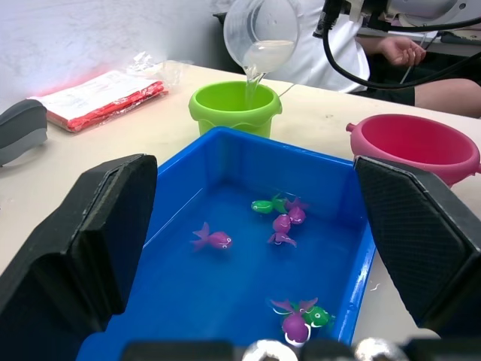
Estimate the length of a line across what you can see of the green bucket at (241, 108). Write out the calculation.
Physical size ~ 11.4 cm
Endpoints: (188, 107), (282, 110)
Size in the image = sqrt((282 - 188)**2 + (110 - 107)**2) = 94 px
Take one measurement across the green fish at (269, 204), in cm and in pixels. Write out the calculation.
Physical size ~ 3.5 cm
Endpoints: (252, 204), (285, 204)
Size in the image = 285 - 252 = 33 px
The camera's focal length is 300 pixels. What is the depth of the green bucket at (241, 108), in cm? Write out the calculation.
Distance from the camera = focal length * physical size / size in the image = 300 * 11.4 / 94 = 36.4 cm
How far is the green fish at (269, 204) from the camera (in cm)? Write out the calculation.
Distance from the camera = focal length * physical size / size in the image = 300 * 3.5 / 33 = 31.8 cm
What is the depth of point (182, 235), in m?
0.292
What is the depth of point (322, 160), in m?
0.281
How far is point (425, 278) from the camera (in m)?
0.065
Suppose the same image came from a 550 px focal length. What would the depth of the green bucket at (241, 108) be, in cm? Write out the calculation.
Distance from the camera = focal length * physical size / size in the image = 550 * 11.4 / 94 = 66.7 cm
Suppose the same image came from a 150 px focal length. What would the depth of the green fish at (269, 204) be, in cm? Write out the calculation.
Distance from the camera = focal length * physical size / size in the image = 150 * 3.5 / 33 = 15.9 cm
